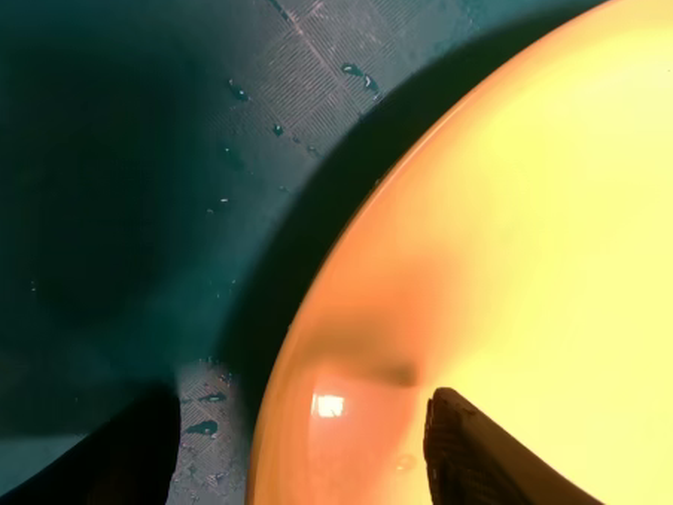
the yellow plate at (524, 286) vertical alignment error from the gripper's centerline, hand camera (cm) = 1.7 up
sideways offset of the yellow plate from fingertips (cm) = 4.9 to the right
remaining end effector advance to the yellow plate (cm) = 1.8
